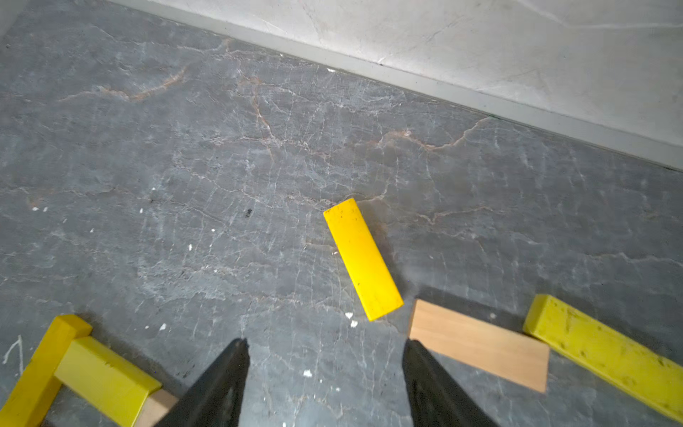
For my lab report, what is the width of the yellow block @ <368, 272>?
Just about 0.029 meters.
